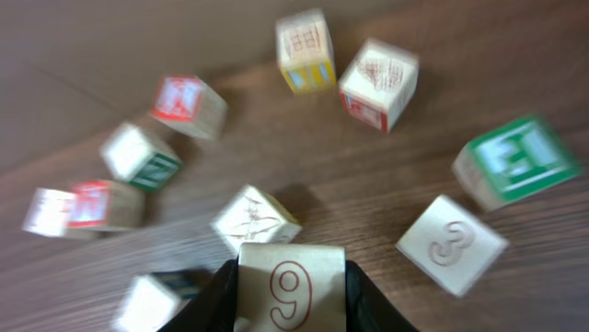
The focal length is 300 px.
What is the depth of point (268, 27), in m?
0.203
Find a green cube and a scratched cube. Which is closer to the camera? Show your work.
Green cube: pixel (515, 159), depth ≈ 12.7 cm
Scratched cube: pixel (255, 219), depth ≈ 15.7 cm
Compare the depths: 12.7 < 15.7
Closer to the camera: green cube
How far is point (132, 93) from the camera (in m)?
0.233
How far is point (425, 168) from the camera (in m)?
0.167
